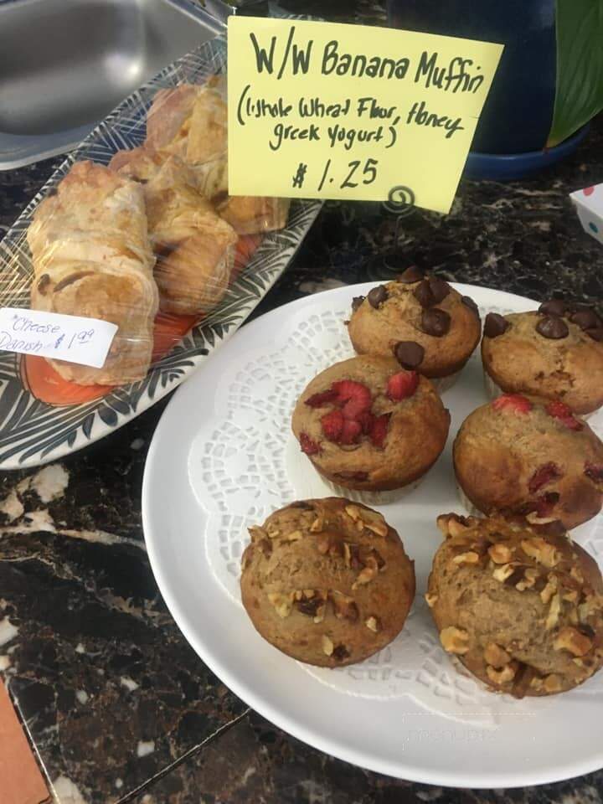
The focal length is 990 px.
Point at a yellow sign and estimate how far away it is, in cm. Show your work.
Location: (351, 109)
Endpoints: (230, 106), (479, 114)
Size in the image = √((479 - 230)² + (114 - 106)²) = 249 px
Physical size ≈ 12.3 cm
Depth = focal length × physical size / size in the image = 990 × 12.3 / 249 = 48.9 cm
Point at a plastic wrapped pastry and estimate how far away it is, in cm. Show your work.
Location: (96, 267)
Endpoints: (78, 163), (118, 383)
Size in the image = √((118 - 78)² + (383 - 163)²) = 224 px
Physical size ≈ 11.2 cm
Depth = focal length × physical size / size in the image = 990 × 11.2 / 224 = 49.5 cm
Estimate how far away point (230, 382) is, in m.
0.504
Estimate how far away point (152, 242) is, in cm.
52.8
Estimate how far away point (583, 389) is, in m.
0.463
